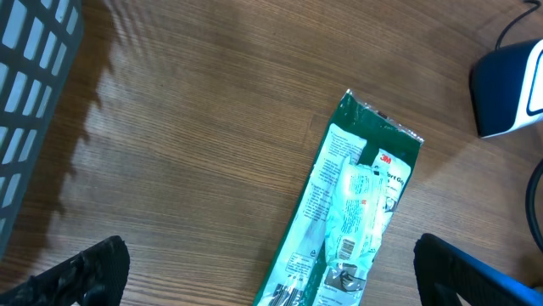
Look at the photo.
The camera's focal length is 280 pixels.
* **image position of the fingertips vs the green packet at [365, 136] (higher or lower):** Lower
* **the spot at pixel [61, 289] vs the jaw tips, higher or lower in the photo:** Lower
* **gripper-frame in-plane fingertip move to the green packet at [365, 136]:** Right 11.5 cm; down 5.8 cm
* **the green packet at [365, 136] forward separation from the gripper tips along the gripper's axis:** 24.3 cm
